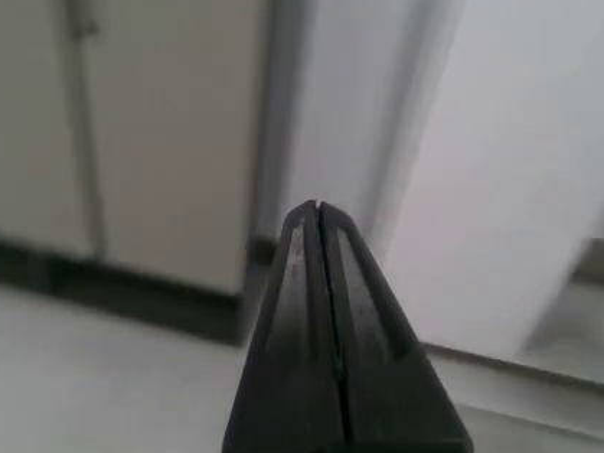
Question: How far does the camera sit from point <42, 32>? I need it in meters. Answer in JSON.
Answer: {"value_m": 0.637}

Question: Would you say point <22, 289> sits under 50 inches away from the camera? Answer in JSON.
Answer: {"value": true}

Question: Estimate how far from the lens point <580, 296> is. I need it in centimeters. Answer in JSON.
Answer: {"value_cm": 96.5}

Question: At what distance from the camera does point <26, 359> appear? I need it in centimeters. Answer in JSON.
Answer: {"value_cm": 87.4}

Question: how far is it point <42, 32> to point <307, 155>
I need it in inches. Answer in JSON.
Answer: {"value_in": 21.5}

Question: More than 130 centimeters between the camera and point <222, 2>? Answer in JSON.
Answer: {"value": false}

